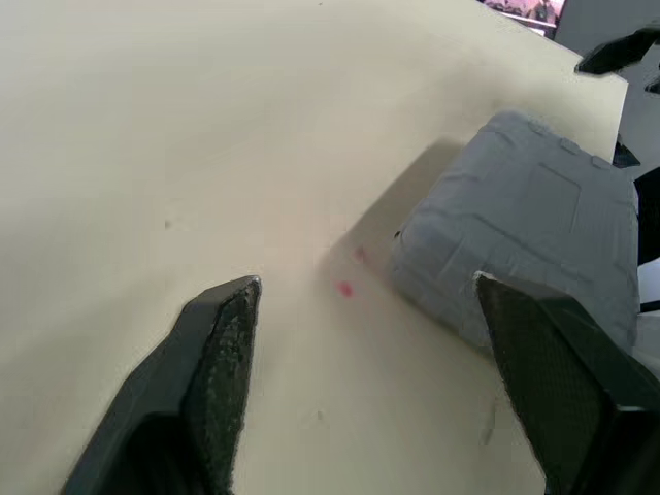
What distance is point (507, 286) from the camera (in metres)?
0.09

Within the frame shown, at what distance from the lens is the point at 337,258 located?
0.672 ft

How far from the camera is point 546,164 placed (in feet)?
0.75

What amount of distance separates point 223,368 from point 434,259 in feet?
0.42

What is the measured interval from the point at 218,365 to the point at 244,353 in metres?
0.02

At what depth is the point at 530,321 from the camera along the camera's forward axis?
0.08 metres

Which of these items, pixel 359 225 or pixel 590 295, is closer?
pixel 590 295

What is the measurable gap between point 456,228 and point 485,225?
0.58 inches

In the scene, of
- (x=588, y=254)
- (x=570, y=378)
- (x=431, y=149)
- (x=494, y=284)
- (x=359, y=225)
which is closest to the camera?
(x=570, y=378)

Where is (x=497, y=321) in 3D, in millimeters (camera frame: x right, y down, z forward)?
(38, 17, 92)

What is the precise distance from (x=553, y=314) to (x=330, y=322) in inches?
4.68

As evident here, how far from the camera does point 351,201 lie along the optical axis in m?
0.23

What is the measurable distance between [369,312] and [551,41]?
59.5cm

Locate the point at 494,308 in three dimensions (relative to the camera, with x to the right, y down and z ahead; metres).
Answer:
(0.037, 0.014, 0.094)

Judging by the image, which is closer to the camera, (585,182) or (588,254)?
(588,254)

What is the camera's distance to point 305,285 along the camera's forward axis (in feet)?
0.62

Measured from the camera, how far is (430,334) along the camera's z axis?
189 mm

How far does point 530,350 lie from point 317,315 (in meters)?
0.12

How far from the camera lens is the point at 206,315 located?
0.07 metres

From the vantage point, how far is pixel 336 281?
7.73 inches

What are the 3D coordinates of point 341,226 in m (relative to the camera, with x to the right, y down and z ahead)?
(0.005, -0.012, 0.218)

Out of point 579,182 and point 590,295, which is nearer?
point 590,295

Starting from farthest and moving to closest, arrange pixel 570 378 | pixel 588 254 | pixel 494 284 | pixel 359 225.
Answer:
pixel 359 225 > pixel 588 254 > pixel 494 284 > pixel 570 378
